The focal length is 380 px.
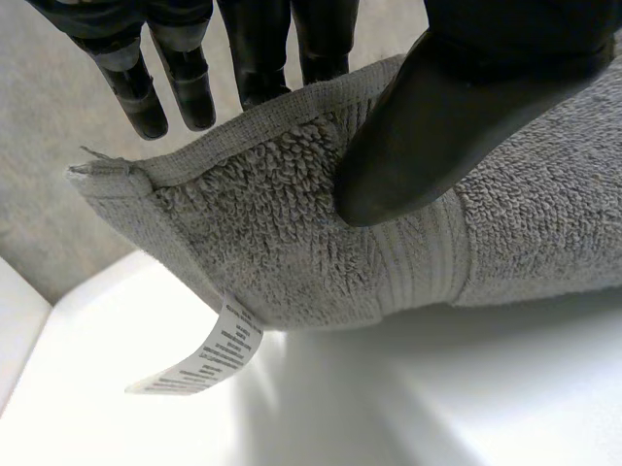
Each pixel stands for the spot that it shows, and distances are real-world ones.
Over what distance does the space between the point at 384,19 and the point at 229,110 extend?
0.362 meters

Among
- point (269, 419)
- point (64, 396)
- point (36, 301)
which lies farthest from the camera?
point (36, 301)

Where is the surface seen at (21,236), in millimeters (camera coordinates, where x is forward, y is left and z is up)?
(631, 485, 0)

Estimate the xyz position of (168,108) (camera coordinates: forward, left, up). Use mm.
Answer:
(656, 248, 222)

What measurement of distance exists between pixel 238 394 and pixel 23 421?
25.2 cm

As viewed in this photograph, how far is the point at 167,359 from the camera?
1.310 feet

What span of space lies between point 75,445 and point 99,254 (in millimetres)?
410

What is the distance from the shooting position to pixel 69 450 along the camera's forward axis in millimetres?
342

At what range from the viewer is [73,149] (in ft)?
2.039

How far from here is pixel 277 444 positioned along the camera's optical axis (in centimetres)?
29.0

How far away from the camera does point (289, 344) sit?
0.360 metres

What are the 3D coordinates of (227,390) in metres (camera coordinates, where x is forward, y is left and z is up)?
(0.341, 0.075, -0.139)

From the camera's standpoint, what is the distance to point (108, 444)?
0.336 meters

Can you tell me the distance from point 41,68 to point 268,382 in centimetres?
58.6

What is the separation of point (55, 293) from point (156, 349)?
38.0cm

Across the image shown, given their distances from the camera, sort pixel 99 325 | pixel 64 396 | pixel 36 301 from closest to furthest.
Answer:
pixel 64 396 → pixel 99 325 → pixel 36 301

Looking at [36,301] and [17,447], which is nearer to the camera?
[17,447]

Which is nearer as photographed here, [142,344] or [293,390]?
[293,390]

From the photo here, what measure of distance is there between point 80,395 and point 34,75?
0.482 m

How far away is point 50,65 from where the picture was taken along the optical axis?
57.7 centimetres

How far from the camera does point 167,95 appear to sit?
64.9 cm

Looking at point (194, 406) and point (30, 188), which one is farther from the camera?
point (30, 188)

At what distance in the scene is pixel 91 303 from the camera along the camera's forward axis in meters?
0.582
